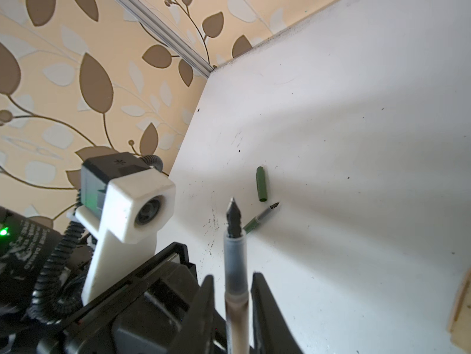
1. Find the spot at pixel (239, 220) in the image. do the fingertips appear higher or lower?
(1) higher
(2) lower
2
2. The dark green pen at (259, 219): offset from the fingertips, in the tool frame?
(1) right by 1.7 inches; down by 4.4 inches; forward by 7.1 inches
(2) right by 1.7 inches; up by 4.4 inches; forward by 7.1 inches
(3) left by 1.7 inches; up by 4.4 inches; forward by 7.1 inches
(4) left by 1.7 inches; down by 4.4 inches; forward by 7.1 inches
1
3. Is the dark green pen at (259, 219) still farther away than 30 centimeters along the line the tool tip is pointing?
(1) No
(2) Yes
1
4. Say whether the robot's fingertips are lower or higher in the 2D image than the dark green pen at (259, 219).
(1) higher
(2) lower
2
